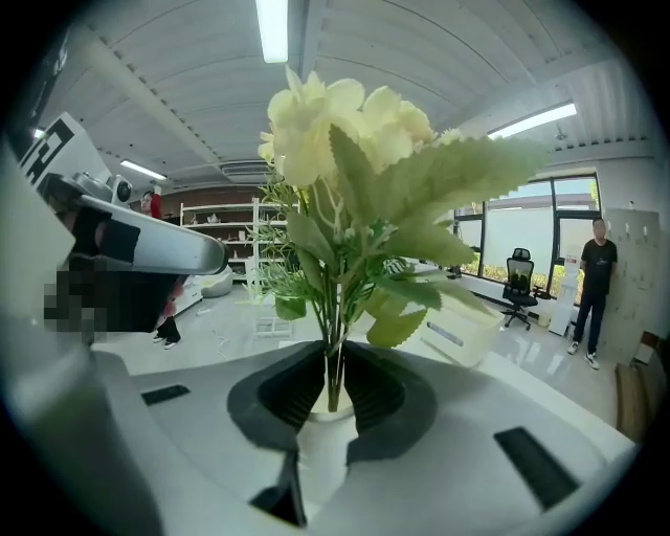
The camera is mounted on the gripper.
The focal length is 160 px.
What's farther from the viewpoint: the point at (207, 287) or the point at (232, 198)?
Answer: the point at (232, 198)
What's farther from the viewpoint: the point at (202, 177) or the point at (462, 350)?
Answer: the point at (202, 177)
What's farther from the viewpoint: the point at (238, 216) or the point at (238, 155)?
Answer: the point at (238, 216)
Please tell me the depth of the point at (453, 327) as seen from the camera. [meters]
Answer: roughly 0.31 meters
